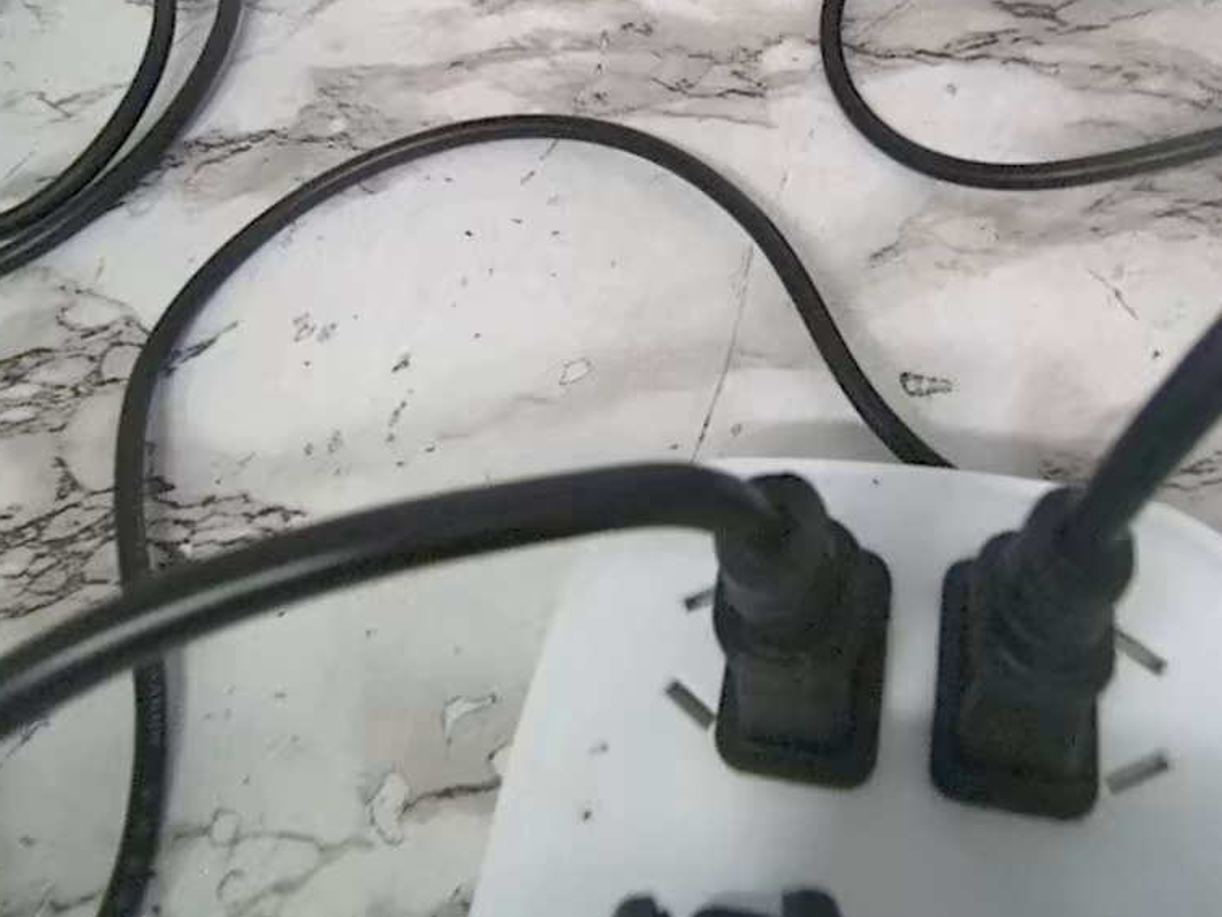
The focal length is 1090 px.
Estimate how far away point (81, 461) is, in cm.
18.8
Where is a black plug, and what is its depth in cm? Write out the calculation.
Location: (1011, 738)
Endpoints: (1003, 809), (1051, 492)
Size in pixels = sqrt((1051 - 1003)^2 + (809 - 492)^2) = 321 px
Actual size ≈ 3.0 cm
Distance from the camera = focal length * actual size / size in pixels = 1090 * 3.0 / 321 = 10.2 cm
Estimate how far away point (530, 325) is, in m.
0.189
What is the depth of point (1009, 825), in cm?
10.4
